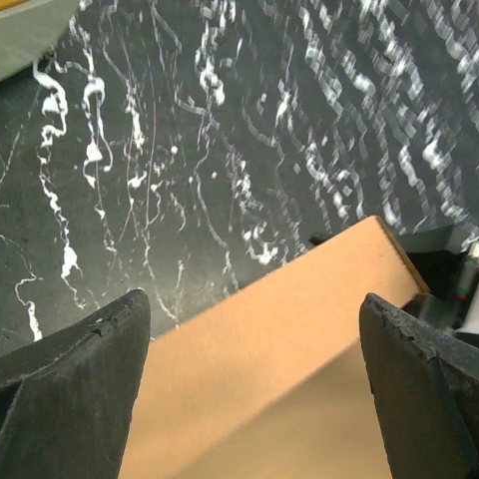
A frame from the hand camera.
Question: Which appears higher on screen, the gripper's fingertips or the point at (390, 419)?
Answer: the gripper's fingertips

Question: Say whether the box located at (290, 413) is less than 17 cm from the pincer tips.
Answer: no

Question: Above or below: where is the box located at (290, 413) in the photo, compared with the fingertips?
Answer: below

